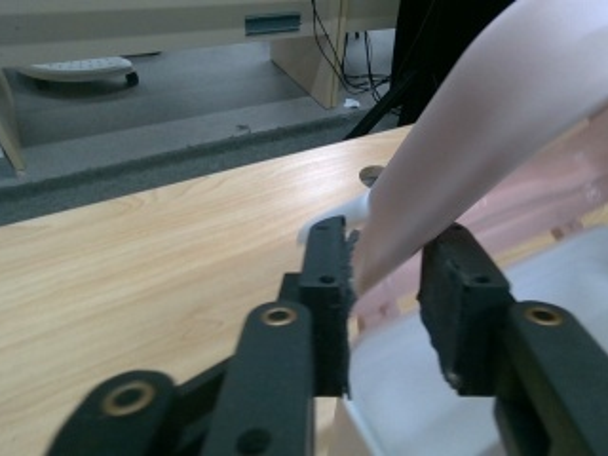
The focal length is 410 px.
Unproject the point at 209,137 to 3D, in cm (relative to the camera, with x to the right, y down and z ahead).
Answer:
(-34.5, -33.6, 157.4)

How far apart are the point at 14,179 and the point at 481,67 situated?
5.159ft

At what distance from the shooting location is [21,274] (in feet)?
1.190

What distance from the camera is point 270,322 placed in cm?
7.1

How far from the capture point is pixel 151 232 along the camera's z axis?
1.324ft

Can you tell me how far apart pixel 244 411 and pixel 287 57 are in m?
2.081

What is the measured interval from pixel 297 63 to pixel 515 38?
1.974 meters

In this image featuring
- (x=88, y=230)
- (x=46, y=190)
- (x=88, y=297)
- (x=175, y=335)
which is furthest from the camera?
(x=46, y=190)

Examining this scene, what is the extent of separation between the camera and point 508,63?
7.3 centimetres

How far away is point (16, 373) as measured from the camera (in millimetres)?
302

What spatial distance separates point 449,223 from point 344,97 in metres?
1.887

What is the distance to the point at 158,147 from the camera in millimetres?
1517

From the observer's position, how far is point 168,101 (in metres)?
1.747

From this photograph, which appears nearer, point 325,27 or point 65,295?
point 65,295

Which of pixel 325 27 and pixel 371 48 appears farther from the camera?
pixel 371 48

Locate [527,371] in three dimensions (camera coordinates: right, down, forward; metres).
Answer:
(0.034, 0.022, 0.059)

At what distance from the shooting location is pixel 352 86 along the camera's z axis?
194.9 centimetres
